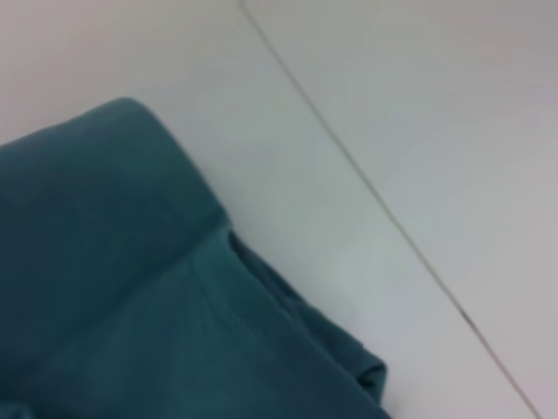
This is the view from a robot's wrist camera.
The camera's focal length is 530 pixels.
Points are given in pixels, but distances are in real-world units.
Q1. Could you work out the distance between pixel 508,93 and pixel 120,407? Answer in a sentence.
A1. It comes to 403 mm.

Q2. i need the depth for pixel 399,54
Tell me briefly.
A2. Approximately 434 mm.

Q3. In terms of distance to the camera, which is greater: pixel 366,71 or pixel 120,407? Answer in a sentence.
A3. Pixel 366,71 is farther.

Q4. quick check: pixel 58,374 or pixel 324,297 closer to cam? Tell me briefly.
A4. Should be pixel 58,374.

Q5. Quick one: depth of pixel 508,93? Answer in a sentence.
A5. The depth is 463 mm.

Q6. What distance separates pixel 472,169 from the camera? Tell me briefly.
A6. About 408 mm.

Q7. Please compute the straight-line distance between pixel 324,297 and pixel 366,71. Tell me briefly.
A7. Approximately 191 mm.

